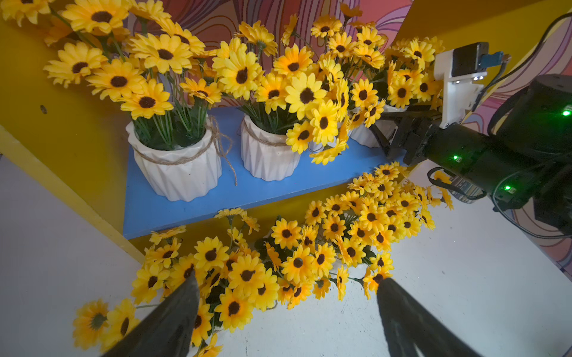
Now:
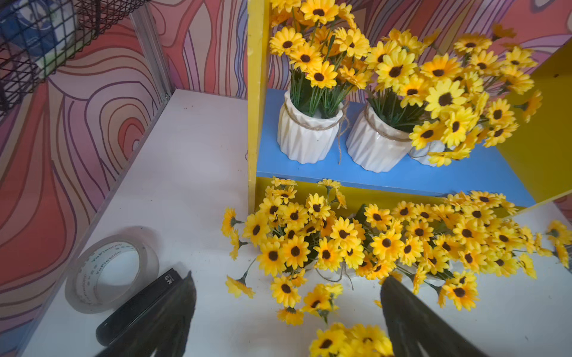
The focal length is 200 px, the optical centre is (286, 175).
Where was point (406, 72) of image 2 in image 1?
[251, 75]
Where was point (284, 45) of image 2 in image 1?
[74, 70]
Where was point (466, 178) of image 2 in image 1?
[365, 155]
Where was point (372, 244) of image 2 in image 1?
[283, 272]
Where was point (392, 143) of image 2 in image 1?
[279, 149]
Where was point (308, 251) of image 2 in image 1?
[211, 314]
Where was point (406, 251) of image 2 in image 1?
[319, 262]
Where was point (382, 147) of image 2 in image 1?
[272, 156]
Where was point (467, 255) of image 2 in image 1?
[378, 236]
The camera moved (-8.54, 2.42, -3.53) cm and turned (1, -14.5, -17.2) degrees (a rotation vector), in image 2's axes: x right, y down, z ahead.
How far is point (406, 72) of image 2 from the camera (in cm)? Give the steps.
Same point in image 1: (251, 75)
Lens distortion: small, but non-square pixels can throw off triangulation
Estimated depth ≈ 20.2 cm
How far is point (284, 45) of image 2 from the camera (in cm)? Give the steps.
Same point in image 1: (74, 70)
Lens distortion: small, but non-square pixels can throw off triangulation
Estimated depth ≈ 21.8 cm
